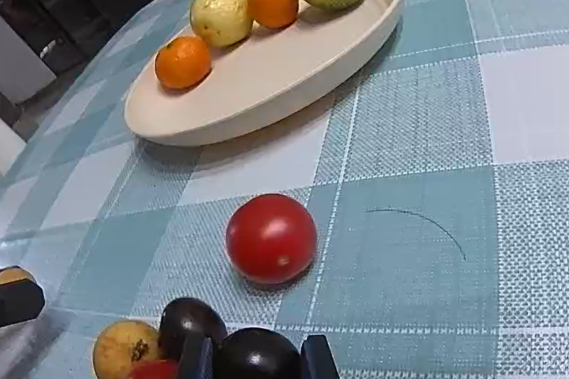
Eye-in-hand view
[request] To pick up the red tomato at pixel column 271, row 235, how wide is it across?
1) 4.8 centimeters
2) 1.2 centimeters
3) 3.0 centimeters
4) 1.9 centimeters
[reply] 3
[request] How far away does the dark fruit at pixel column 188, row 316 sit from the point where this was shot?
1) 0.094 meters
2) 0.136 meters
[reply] 2
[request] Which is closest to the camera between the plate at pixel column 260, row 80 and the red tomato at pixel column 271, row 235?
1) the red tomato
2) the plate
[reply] 1
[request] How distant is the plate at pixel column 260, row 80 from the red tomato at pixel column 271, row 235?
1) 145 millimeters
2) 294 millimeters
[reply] 1
